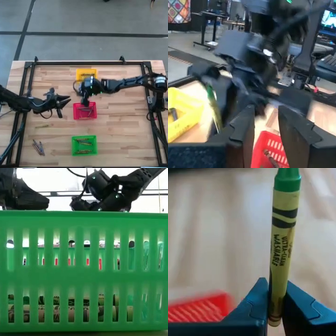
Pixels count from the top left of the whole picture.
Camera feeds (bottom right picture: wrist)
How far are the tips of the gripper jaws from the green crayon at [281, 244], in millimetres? ~50 millimetres
